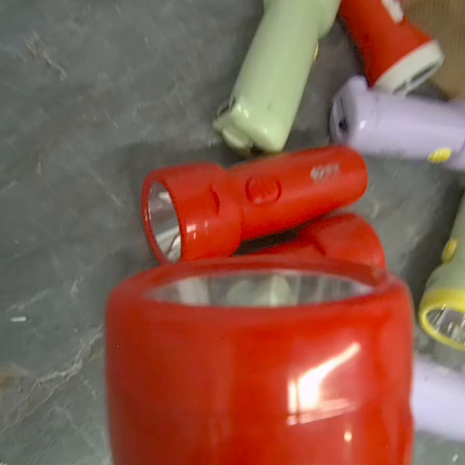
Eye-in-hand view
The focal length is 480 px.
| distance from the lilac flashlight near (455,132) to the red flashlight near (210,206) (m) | 0.19 |
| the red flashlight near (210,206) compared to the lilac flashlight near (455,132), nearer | red flashlight |
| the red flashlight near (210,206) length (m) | 0.12 |
